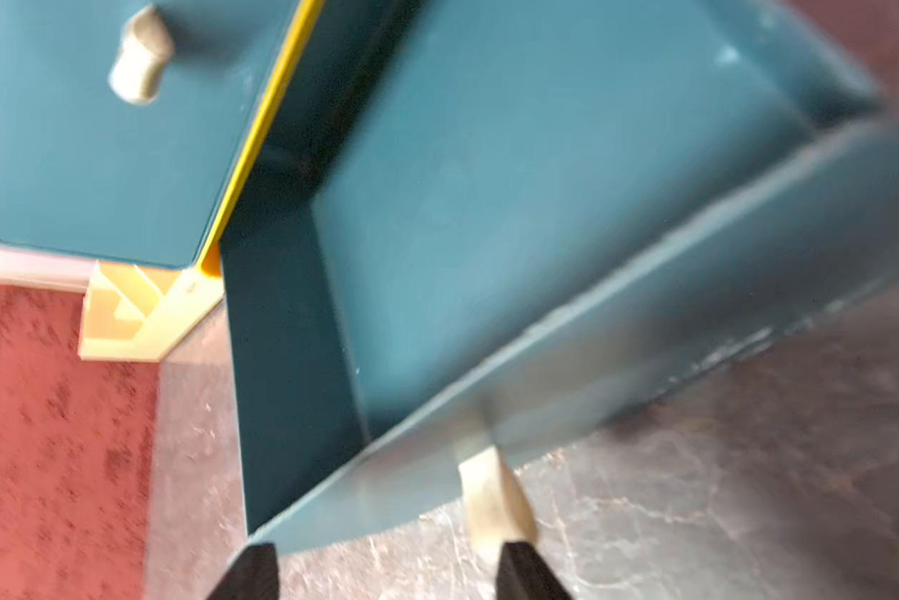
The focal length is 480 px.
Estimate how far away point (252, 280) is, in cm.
21.1
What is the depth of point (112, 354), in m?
0.581
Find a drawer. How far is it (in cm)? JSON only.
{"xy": [106, 176], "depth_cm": 16.3}
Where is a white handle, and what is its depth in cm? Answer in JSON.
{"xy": [149, 46], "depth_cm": 12.2}
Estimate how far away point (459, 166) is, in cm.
16.3
